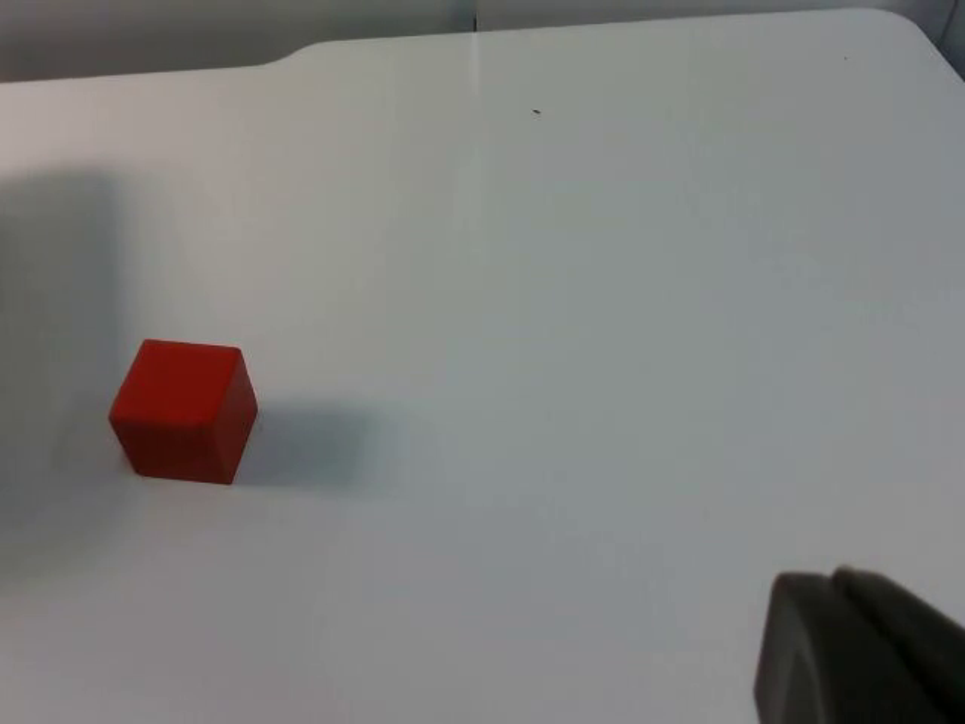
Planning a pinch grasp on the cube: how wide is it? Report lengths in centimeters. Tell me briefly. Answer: I'd say 7.2 centimetres.
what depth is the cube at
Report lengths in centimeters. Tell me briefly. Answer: Looks like 42.0 centimetres.
